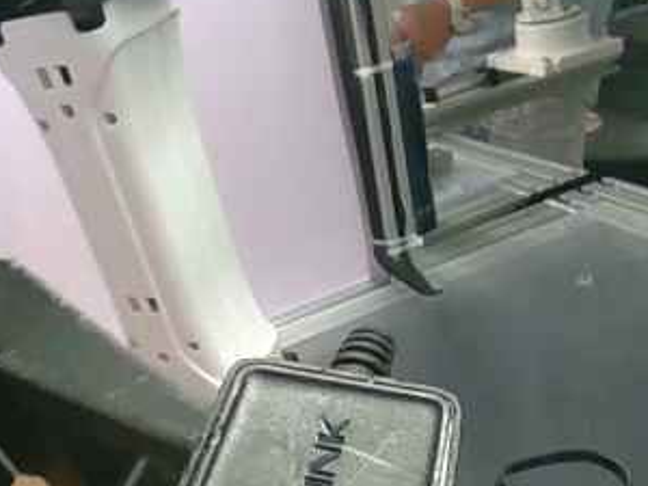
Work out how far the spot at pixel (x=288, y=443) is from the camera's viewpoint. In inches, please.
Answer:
3.4 inches
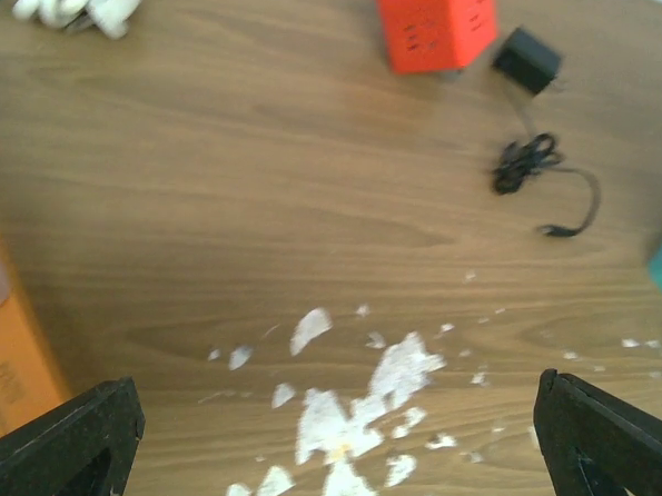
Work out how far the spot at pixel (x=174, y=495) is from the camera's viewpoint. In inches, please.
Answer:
7.0 inches
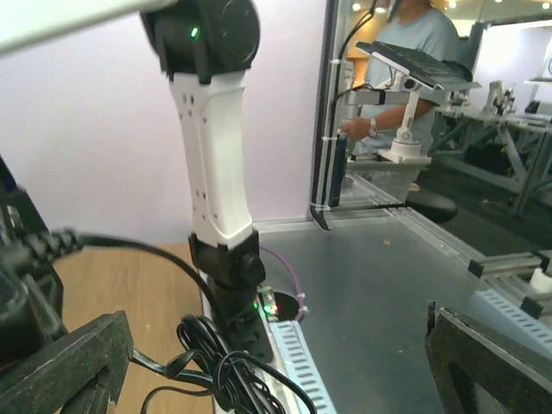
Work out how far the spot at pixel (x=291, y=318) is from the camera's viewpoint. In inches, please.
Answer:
19.9 inches
